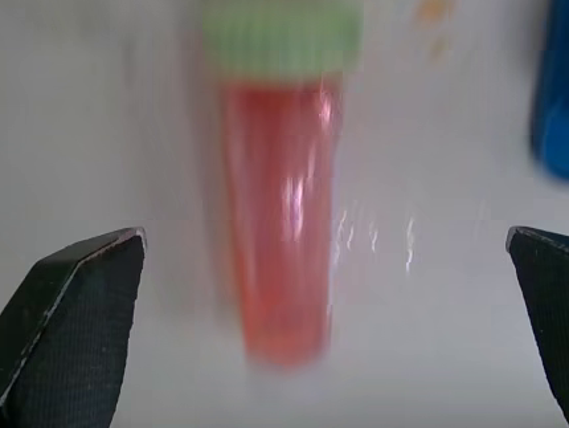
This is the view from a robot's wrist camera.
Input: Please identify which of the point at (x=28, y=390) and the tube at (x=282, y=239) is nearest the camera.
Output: point at (x=28, y=390)
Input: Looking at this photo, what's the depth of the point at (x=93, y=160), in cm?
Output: 13.5
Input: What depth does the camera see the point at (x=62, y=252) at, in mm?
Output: 79
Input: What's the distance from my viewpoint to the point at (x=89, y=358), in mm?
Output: 75
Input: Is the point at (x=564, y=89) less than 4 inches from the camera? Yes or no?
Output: No
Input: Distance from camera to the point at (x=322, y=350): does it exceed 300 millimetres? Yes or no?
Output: No
